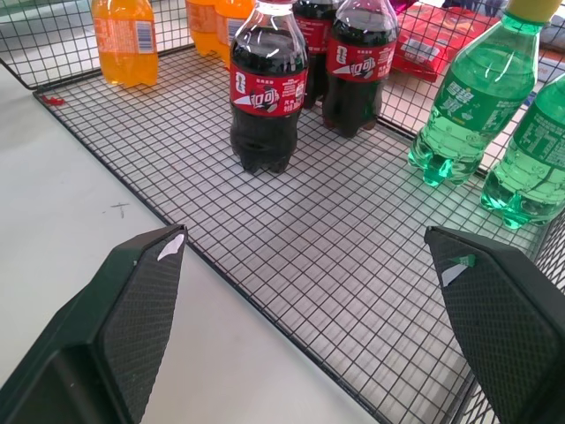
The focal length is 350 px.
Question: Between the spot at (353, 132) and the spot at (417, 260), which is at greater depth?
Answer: spot at (353, 132)

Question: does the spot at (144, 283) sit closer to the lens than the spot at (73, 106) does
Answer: yep

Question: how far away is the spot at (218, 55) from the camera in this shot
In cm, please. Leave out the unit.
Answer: 48.7

